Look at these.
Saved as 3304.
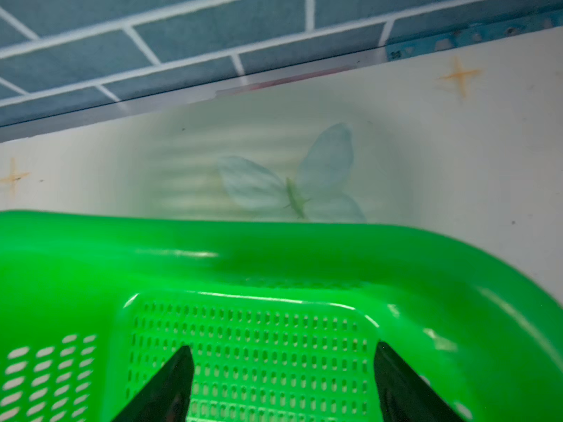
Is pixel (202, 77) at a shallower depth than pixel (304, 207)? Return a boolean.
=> False
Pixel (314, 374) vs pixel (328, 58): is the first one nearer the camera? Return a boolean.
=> True
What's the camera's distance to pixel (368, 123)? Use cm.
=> 17.9 cm
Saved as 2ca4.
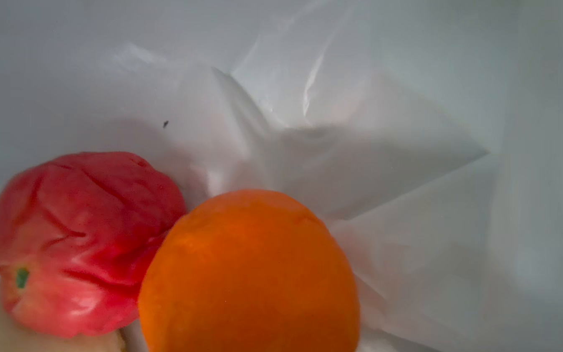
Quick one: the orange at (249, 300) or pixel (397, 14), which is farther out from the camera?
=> Pixel (397, 14)
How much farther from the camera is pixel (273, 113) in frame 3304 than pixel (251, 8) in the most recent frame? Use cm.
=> 4.6 cm
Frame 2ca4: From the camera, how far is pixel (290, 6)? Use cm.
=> 13.6 cm
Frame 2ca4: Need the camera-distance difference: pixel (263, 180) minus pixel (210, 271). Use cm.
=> 5.9 cm
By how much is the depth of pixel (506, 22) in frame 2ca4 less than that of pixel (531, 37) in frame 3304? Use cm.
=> 6.4 cm
